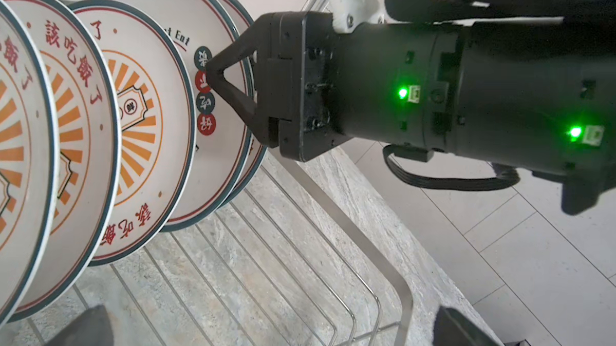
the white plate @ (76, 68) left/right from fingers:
108 millimetres left
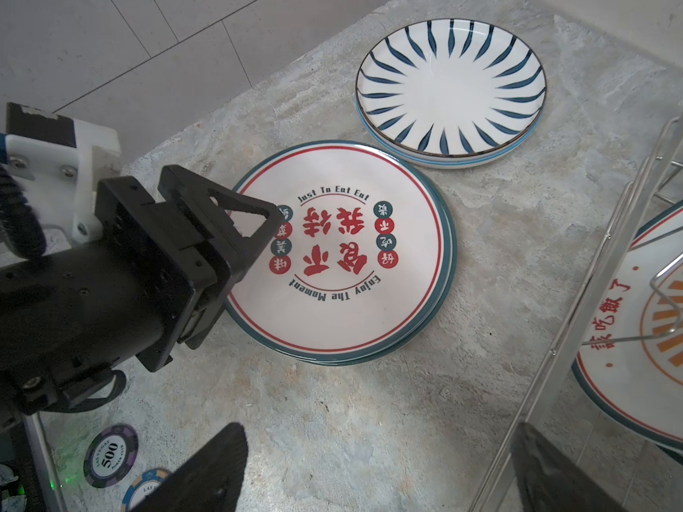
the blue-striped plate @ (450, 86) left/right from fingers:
95 millimetres right
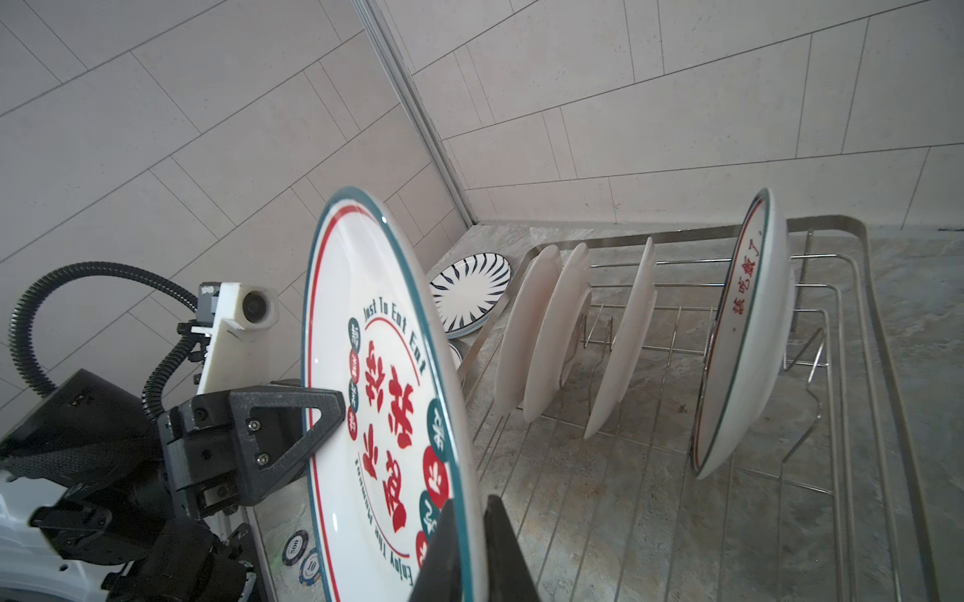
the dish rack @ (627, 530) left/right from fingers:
149 millimetres right
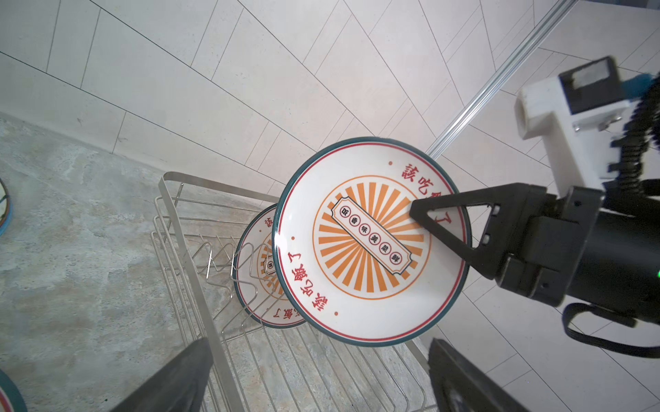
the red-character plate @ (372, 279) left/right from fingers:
53 millimetres right
